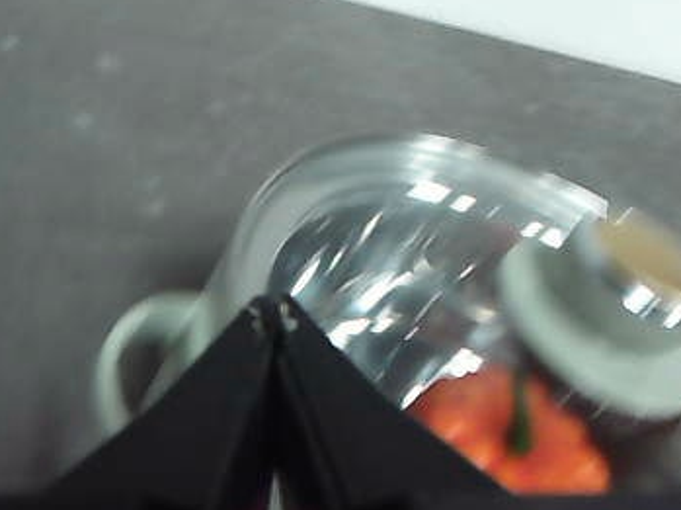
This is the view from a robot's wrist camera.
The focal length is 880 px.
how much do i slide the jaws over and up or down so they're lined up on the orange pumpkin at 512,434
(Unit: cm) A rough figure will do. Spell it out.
Right by eight centimetres and down by thirteen centimetres
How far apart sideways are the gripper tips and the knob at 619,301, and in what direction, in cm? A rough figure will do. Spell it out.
Right by ten centimetres
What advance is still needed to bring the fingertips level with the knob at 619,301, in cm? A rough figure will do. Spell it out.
Twelve centimetres
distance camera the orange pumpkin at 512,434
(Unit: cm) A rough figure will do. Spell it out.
Thirty centimetres
